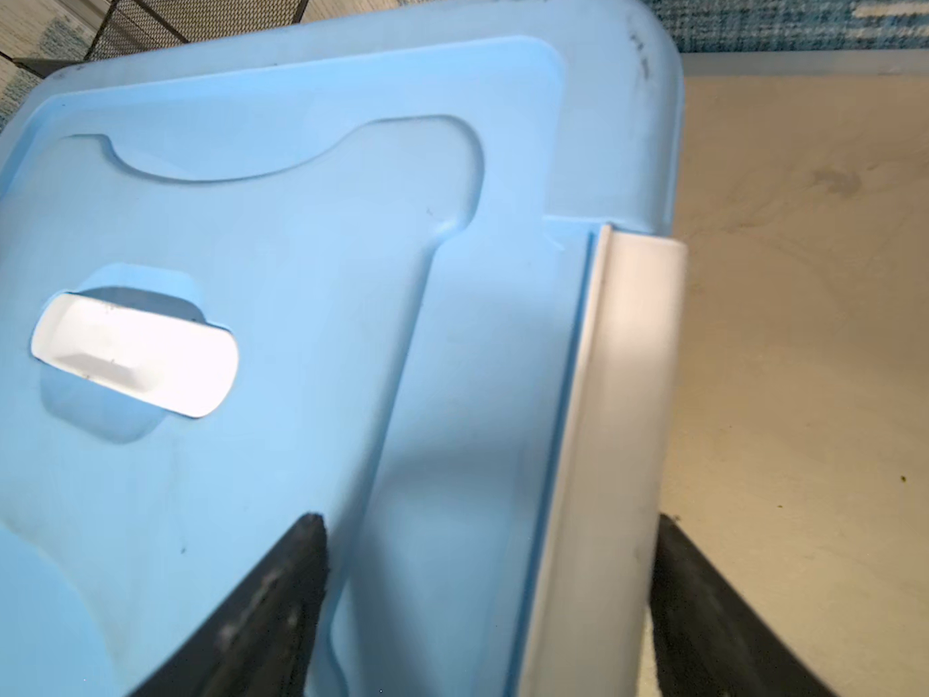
- Camera view: the blue lid left or right of the gripper?
- From what I can see, left.
- Which way in the onboard image, up or down, gets the tool pointing at the blue lid?
- Should be up.
- How deep is the blue lid relative to the fingertips, in the gripper's pointing direction? Roughly is fine.
- That'd be 3 in.
